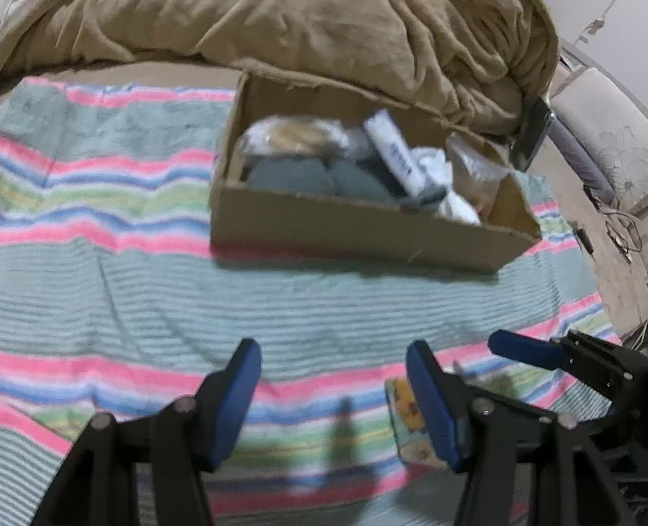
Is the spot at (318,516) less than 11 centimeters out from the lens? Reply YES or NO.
NO
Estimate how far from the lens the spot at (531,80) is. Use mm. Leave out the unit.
458
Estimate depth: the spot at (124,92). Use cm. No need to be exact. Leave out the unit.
22
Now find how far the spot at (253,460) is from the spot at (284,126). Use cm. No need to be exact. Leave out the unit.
21
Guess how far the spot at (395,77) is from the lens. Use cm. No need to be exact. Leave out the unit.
40
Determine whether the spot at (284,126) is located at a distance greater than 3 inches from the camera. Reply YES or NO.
YES
